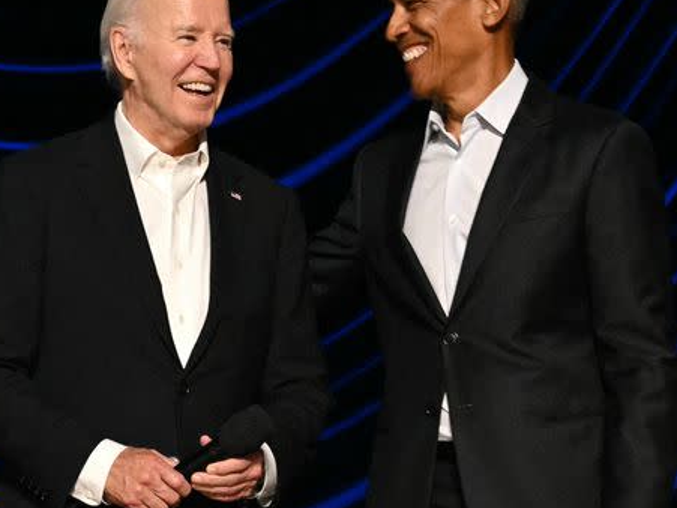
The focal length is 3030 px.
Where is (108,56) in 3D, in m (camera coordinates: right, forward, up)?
(-0.40, 5.26, 0.34)

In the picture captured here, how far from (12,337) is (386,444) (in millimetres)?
739

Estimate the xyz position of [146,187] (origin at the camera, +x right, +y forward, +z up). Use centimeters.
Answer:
(-32, 505, 11)

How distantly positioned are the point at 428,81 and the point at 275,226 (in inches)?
15.2

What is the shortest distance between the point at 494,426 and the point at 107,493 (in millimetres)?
697

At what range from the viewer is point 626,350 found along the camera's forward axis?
4.90m

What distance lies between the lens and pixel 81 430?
15.2 ft

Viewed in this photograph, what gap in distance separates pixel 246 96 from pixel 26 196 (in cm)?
267

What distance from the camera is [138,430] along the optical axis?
15.7 ft

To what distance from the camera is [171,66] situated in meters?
5.06

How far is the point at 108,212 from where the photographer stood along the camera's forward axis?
4.92 meters

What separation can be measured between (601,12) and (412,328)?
7.48 ft

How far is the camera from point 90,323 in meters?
4.80

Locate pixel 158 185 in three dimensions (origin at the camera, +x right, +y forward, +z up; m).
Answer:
(-0.30, 5.08, 0.11)

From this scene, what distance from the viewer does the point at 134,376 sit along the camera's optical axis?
15.7 ft

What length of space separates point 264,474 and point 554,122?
81 centimetres

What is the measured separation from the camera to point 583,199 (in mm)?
5010

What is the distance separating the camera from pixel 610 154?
5.00m
